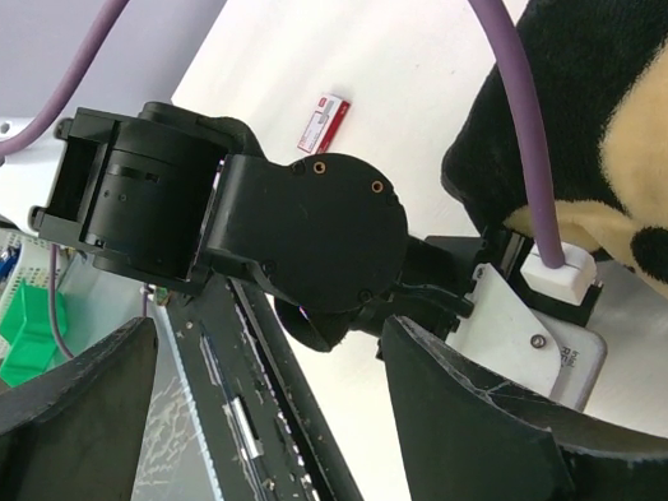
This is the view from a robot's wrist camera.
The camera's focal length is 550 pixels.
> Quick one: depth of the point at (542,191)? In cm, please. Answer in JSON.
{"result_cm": 21.2}
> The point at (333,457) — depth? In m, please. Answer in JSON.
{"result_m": 0.465}
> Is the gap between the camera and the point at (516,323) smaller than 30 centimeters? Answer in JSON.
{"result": true}
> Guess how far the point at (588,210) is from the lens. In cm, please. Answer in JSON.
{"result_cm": 25.0}
